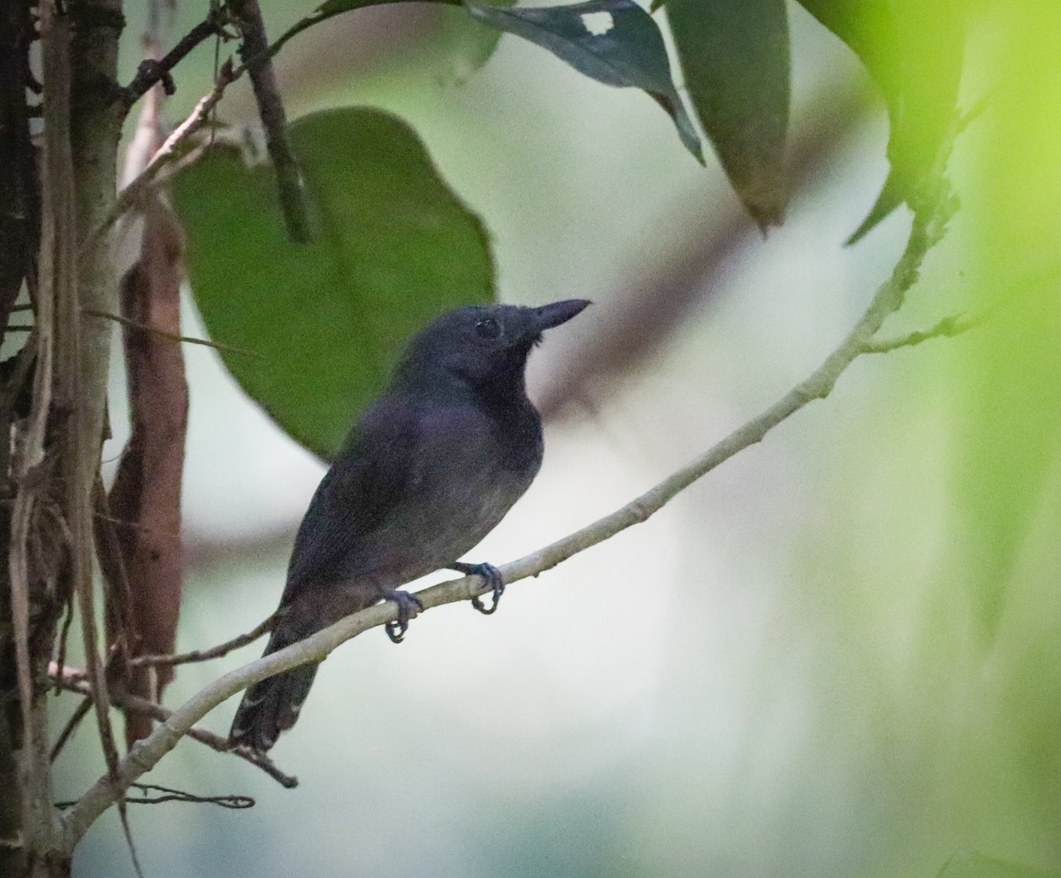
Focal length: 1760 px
**Question:** Estimate the camera's range to the dark gray bird at (410, 490). Use centimetres.
**Answer:** 44.7 centimetres.

**Question:** Determine whether the twig at (545, 559) is positioned at a distance of less than 30 centimetres from the camera.
**Answer:** No.

**Question:** Straight-line distance, pixel (1026, 402) to the twig at (545, 559) in centimetres?
**Answer:** 11.2 centimetres.

**Question:** Need depth of the green leaf at (329, 277) from the camera. Use centimetres.
**Answer:** 44.8 centimetres.

